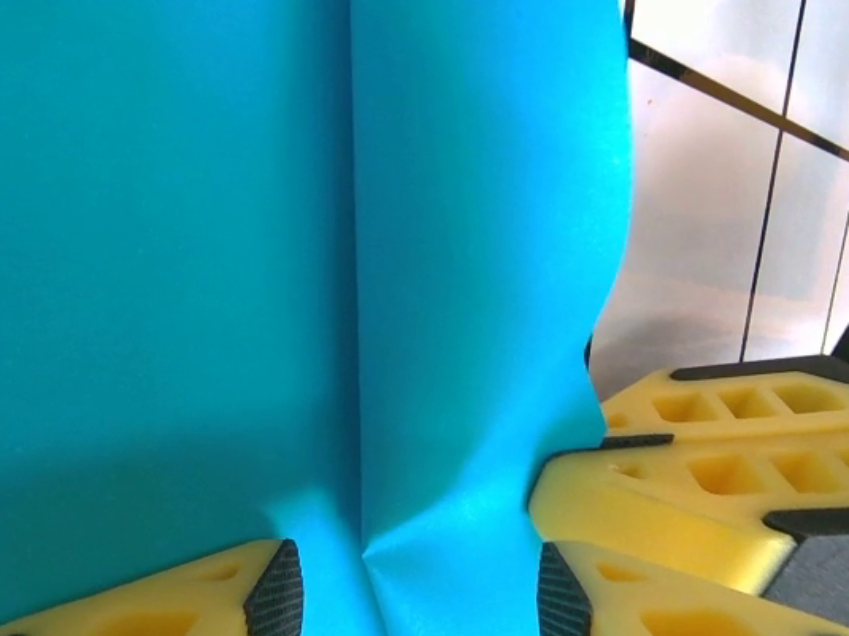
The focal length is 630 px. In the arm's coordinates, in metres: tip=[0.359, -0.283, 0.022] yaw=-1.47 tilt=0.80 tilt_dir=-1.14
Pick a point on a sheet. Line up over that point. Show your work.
Sheet: at (191, 273)
Where the gripper would land: (384, 548)
Error right in the picture: about -0.026 m
Error up in the picture: about 0.045 m
Picture right, in the arm's axes = (cos(yaw), sin(yaw)) = (cos(-1.47), sin(-1.47)) = (0.101, -0.995)
Picture up, in the arm's axes = (-sin(yaw), cos(yaw)) = (0.995, 0.101)
Move = error right * picture right + error up * picture up = -0.026 * (0.101, -0.995) + 0.045 * (0.995, 0.101) = (0.042, 0.030) m
New position = tip + move = (0.359, -0.283) + (0.042, 0.030) = (0.401, -0.253) m
Distance to move = sqrt(0.042^2 + 0.030^2) = 0.052 m
Lined up before moving (within 0.02 m)? 0.052 >= 0.02, so no
